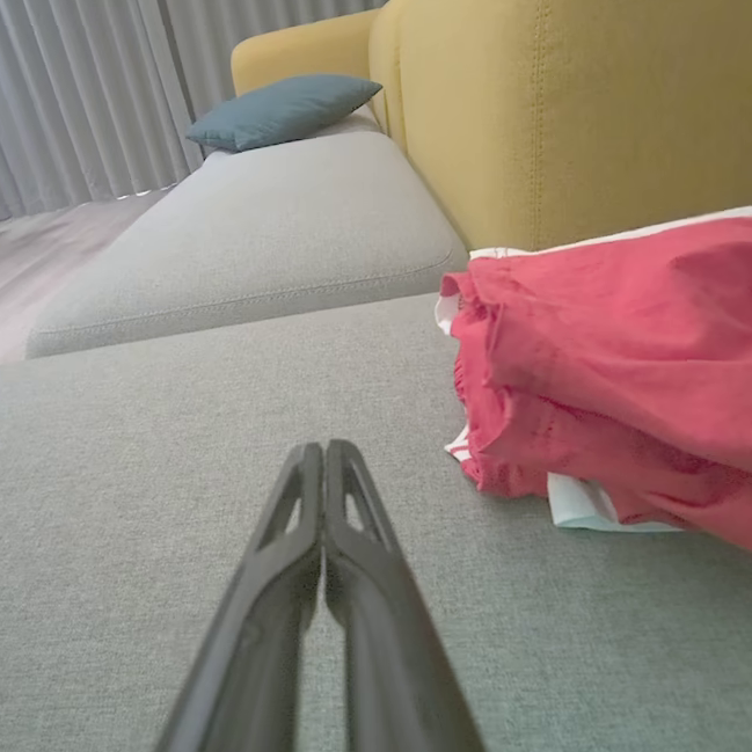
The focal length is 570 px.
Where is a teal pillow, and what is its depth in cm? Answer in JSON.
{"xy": [283, 111], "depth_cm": 159.1}
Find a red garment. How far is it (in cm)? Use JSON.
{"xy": [694, 366], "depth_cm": 16.7}
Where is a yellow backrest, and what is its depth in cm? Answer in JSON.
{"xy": [622, 86], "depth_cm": 46.5}
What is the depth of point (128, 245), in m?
0.85
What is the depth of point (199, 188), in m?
1.13
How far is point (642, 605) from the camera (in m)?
0.18
